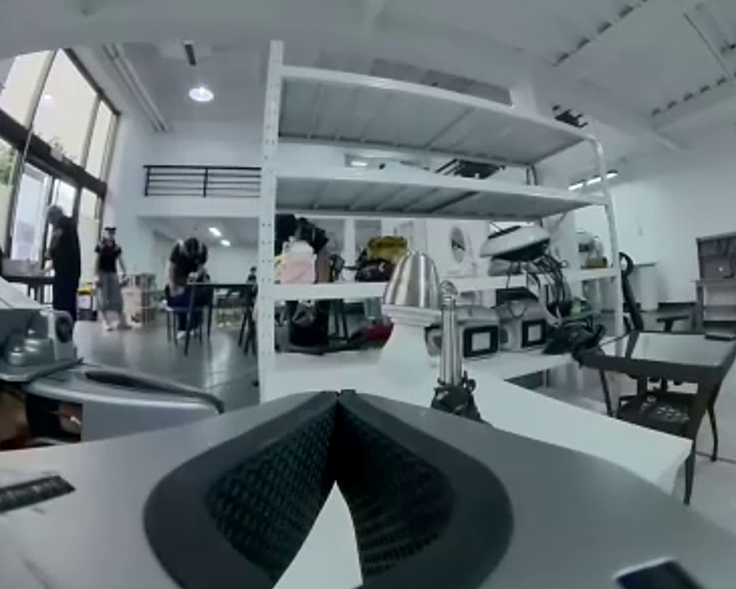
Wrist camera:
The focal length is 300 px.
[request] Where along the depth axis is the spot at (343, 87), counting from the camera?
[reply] 1.0 m
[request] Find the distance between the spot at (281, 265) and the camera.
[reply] 1.1 m
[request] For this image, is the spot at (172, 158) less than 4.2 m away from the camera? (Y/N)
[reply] N
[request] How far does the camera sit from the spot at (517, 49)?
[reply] 1.9 m
